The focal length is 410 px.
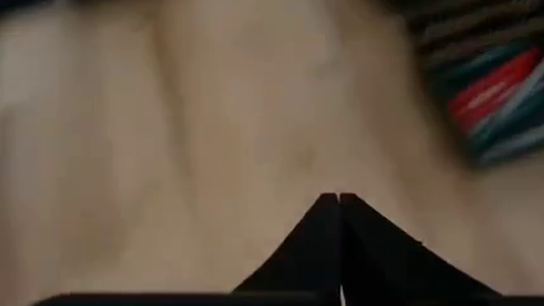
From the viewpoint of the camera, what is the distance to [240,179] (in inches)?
11.26

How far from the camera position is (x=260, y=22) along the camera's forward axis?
0.351m

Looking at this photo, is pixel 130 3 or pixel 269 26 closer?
pixel 269 26

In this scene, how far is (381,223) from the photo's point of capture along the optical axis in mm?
85

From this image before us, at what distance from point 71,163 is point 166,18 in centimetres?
14.8

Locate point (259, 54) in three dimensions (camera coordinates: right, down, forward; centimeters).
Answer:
(-1.0, -8.0, 33.5)

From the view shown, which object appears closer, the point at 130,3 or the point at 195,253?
the point at 195,253

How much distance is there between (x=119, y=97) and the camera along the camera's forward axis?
0.335 metres

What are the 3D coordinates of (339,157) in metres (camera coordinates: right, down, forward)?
(0.047, 0.003, 0.282)

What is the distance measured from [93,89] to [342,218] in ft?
1.004

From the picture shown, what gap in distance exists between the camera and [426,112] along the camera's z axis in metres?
0.287

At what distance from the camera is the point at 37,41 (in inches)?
14.85

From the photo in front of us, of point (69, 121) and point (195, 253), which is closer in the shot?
point (195, 253)

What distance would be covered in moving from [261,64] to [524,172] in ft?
0.674

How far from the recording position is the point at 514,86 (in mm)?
275

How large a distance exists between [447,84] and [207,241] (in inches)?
7.79

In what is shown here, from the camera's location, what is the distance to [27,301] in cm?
27.0

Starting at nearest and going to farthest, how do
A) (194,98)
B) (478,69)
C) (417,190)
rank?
1. (417,190)
2. (478,69)
3. (194,98)

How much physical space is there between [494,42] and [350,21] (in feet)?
0.372

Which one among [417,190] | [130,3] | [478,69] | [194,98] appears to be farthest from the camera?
[130,3]

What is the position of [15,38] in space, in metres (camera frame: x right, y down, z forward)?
(-0.227, -0.102, 0.383)

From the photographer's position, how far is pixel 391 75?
306 millimetres

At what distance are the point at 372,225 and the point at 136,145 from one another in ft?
0.844
